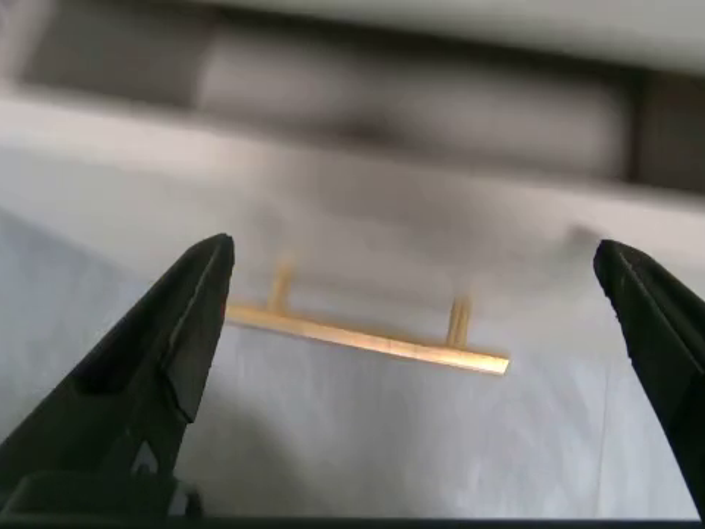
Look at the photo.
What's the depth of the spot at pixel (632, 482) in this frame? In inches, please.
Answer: Around 22.0 in.
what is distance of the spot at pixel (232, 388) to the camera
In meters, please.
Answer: Roughly 0.657 m.
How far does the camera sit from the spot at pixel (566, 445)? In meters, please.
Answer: Around 0.582 m.
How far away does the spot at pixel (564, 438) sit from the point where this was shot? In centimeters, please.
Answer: Its depth is about 58.5 cm.
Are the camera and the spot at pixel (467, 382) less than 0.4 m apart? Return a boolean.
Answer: False
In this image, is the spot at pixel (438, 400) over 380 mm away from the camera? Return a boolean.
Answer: True
